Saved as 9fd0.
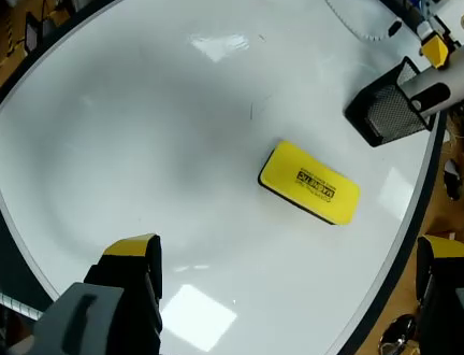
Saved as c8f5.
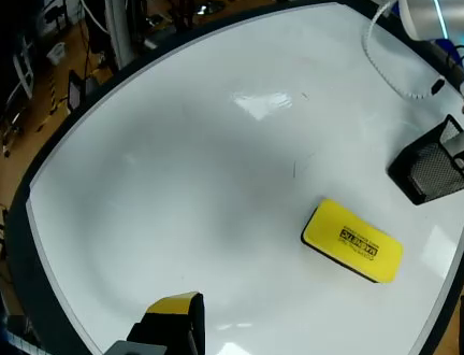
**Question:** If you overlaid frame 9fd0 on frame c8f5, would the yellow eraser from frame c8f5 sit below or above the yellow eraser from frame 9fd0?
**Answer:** below

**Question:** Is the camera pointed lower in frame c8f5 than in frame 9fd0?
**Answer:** no

